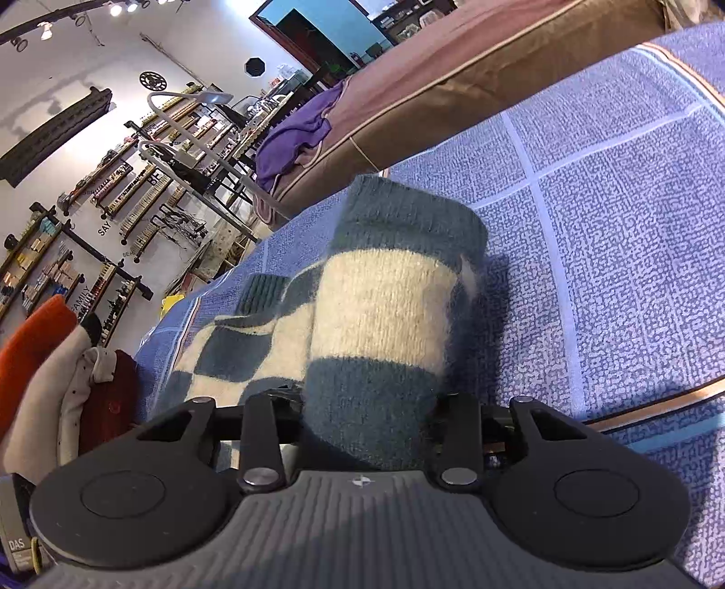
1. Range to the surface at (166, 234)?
Approximately 9.4 feet
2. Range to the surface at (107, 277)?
Approximately 7.2 feet
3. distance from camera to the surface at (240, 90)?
Approximately 13.2 feet
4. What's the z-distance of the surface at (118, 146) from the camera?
Approximately 8.6 feet
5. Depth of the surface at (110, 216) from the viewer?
Approximately 8.0 feet
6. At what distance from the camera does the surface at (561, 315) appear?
Approximately 0.5 feet
